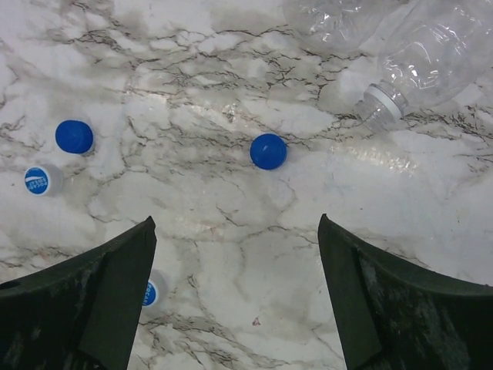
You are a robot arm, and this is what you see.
Prompt: left or right to line up w/ the blue label at pixel column 36, row 180?
Response: left

Prompt: What is the distance between the camera and the blue cap at pixel column 267, row 149? No need to be exact.
Response: 10 in

Prompt: How far do the fingertips need to slide left or right to match up with the blue cap at pixel column 267, row 149? No need to be exact.
Response: right 1 in

